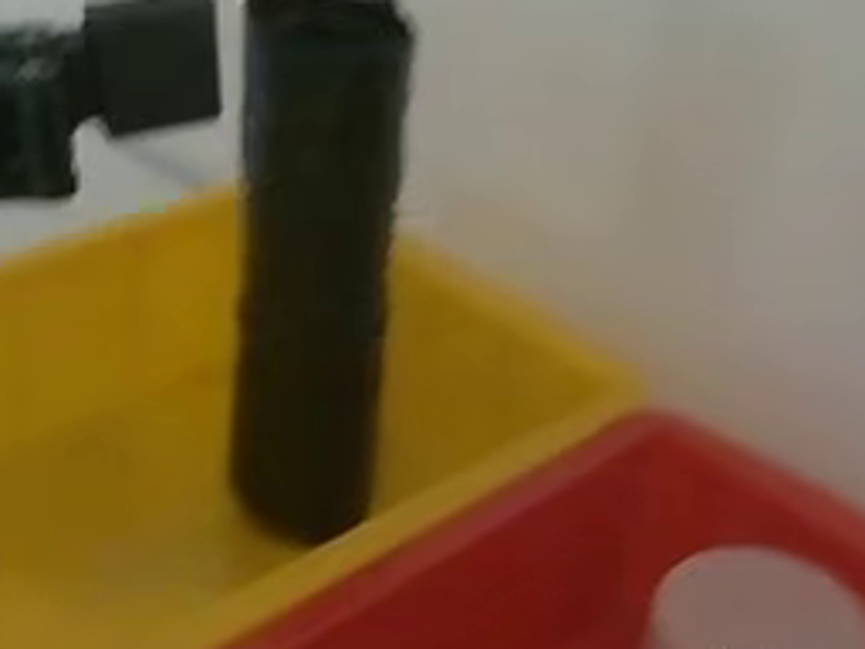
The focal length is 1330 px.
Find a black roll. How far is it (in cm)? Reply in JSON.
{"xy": [319, 265], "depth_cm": 34.8}
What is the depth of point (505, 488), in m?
0.346
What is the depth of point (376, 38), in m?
0.326
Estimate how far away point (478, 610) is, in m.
0.345
